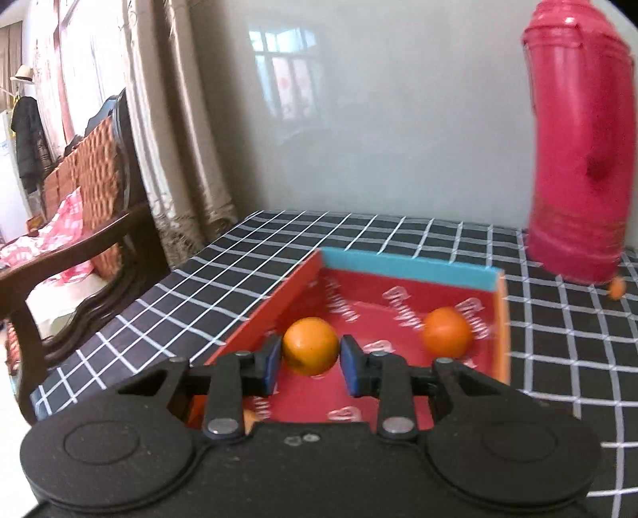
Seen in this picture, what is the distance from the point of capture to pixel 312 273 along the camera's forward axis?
10.32 inches

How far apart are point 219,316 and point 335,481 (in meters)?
0.279

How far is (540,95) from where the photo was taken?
0.669 ft

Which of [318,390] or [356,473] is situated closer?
[356,473]

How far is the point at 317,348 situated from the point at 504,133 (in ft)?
1.297

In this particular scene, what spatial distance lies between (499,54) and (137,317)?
23.36 inches

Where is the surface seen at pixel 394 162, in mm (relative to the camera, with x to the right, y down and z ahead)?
(128, -169, 432)

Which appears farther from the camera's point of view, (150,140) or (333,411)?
(150,140)

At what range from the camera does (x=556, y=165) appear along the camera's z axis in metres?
0.216

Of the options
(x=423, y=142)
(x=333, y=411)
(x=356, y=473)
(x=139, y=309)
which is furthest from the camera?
(x=423, y=142)

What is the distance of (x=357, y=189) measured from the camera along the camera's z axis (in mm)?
488

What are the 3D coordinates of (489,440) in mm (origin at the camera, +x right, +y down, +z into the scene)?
(39, 37, 49)

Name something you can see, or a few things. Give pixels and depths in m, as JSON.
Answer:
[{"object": "small orange", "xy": [311, 346], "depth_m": 0.135}, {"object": "wooden chair", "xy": [99, 166], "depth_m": 0.639}]

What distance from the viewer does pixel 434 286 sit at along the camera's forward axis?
23.4cm

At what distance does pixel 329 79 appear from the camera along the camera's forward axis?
0.408 m

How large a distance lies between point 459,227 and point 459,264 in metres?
0.203

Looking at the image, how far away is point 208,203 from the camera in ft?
1.852

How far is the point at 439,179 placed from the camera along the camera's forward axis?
1.336ft
